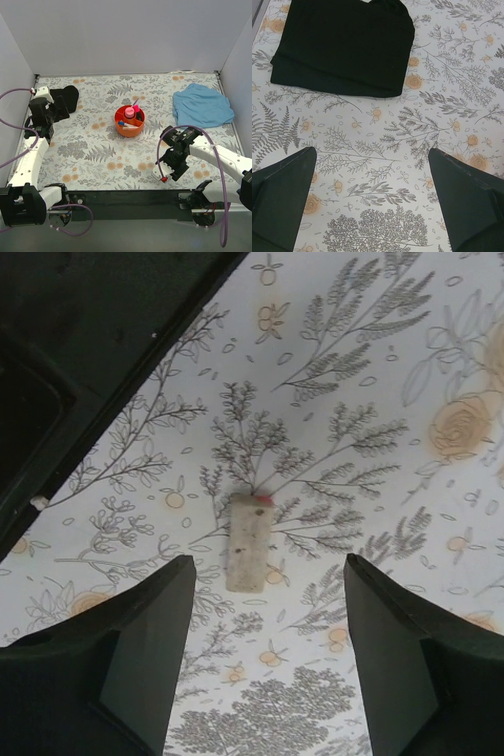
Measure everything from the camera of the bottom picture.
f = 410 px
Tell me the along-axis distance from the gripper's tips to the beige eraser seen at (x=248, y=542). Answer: 37 millimeters
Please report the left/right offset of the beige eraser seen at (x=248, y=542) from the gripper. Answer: 11 millimeters to the left
